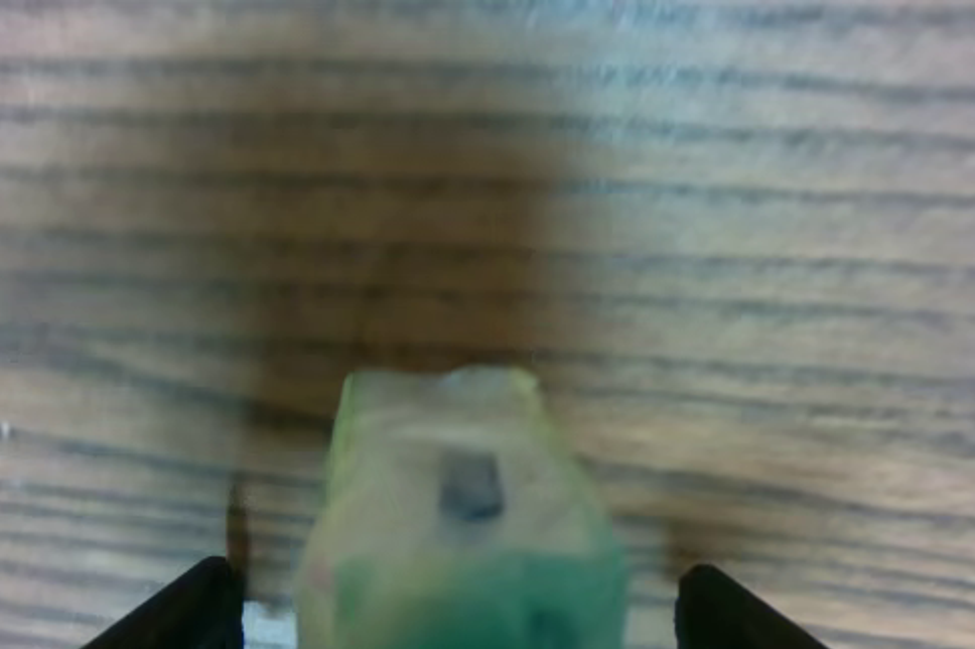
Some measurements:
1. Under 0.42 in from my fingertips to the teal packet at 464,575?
No.
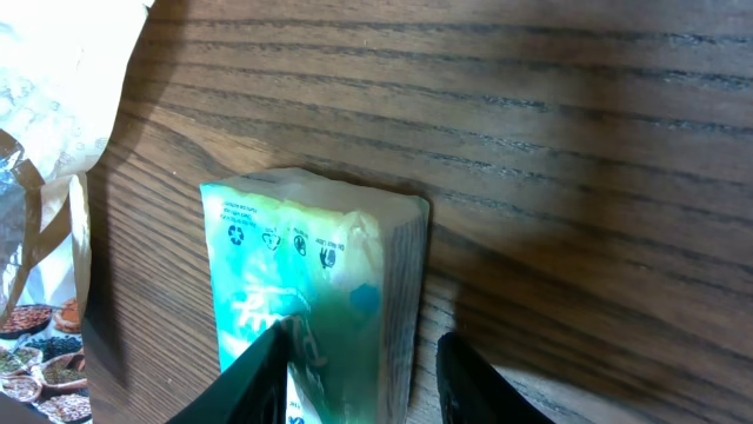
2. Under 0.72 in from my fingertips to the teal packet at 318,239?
No.
